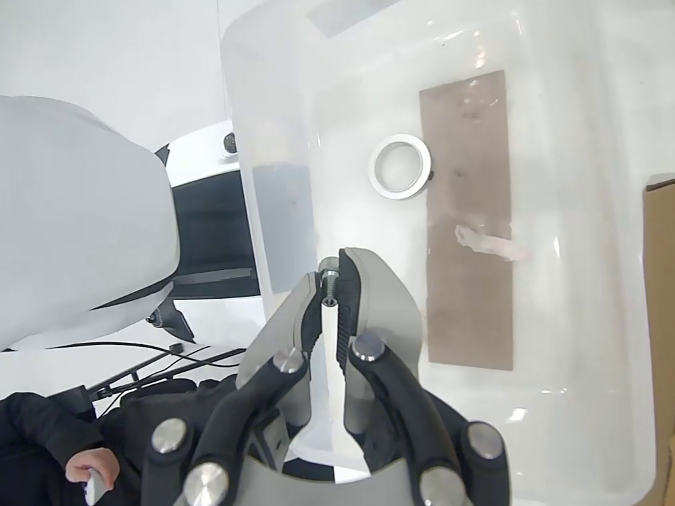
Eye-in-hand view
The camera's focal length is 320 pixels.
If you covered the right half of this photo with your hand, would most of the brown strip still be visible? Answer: No.
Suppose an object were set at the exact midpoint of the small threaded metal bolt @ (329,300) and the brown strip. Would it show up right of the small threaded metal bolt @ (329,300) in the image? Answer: Yes.
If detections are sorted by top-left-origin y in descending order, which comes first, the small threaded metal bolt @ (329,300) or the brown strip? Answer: The small threaded metal bolt.
